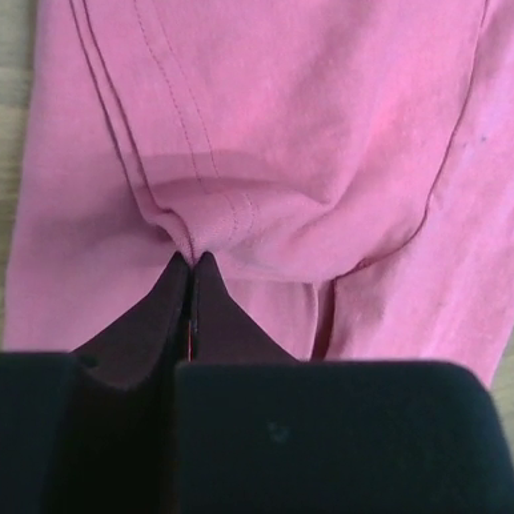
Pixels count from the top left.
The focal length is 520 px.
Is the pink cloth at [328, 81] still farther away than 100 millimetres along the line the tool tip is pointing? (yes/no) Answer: No
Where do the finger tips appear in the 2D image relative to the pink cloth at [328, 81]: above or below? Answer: Below
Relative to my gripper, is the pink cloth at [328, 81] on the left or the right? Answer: Right
